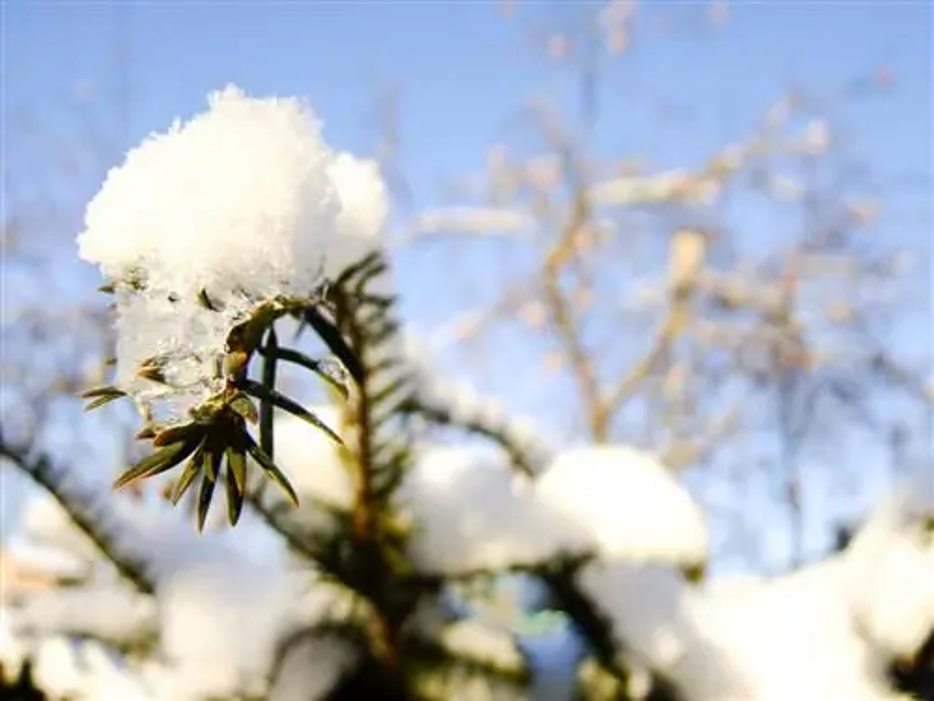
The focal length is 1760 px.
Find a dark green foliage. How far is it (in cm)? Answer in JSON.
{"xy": [232, 408], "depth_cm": 34.2}
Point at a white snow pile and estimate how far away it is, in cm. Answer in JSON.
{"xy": [225, 232], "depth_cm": 36.6}
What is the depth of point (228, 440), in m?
0.343
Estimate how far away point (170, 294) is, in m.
0.358
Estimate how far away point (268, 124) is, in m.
0.395
